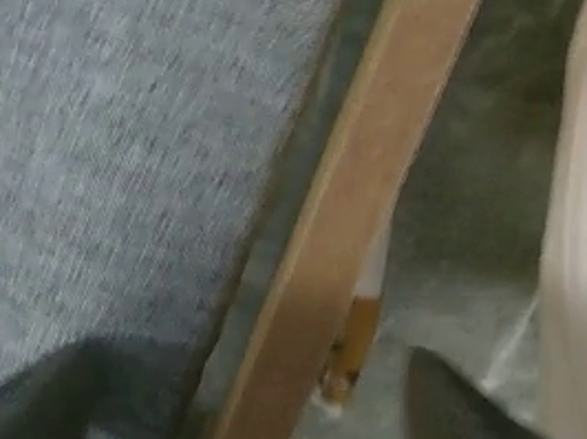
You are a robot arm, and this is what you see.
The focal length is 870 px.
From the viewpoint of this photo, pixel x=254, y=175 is 15.0 cm away.
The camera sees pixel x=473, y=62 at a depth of 21.4 cm.
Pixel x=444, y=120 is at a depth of 21.8 cm.
